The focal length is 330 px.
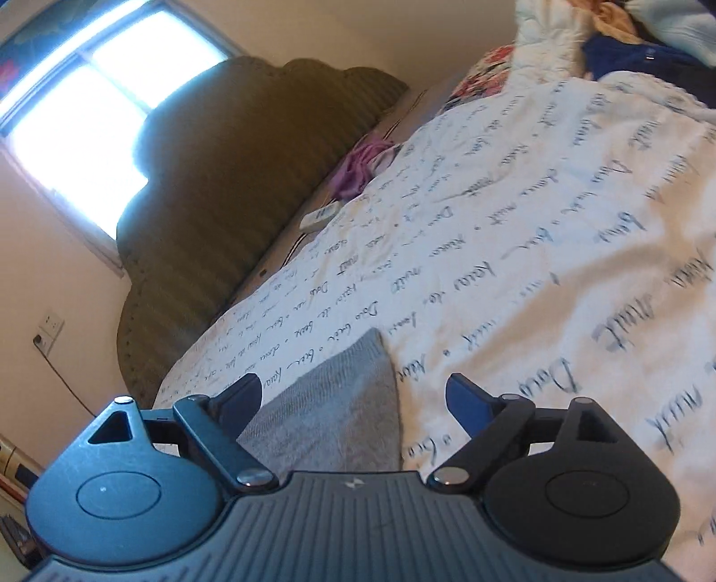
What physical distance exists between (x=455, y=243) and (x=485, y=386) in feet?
0.581

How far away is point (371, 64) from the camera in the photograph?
1.676 meters

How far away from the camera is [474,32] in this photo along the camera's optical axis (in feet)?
4.007

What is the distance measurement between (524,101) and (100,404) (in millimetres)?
1407

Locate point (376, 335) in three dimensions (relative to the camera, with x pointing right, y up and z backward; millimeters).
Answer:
(20, -33, -334)

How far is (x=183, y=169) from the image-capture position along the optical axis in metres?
1.084

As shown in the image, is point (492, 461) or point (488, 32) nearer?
point (492, 461)

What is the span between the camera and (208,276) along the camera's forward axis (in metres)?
1.143

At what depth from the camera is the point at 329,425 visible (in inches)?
11.74

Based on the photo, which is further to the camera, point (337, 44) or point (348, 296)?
point (337, 44)

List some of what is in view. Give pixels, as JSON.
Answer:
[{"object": "bright window", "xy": [90, 103]}]

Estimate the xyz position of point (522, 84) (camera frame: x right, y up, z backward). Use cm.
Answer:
(25.7, 33.6, -39.0)

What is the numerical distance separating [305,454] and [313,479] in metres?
0.264

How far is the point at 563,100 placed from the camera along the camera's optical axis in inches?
10.44

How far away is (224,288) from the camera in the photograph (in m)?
1.178

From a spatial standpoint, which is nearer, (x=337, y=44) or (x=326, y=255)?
(x=326, y=255)

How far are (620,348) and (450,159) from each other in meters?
0.381

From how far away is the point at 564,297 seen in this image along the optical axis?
195 mm
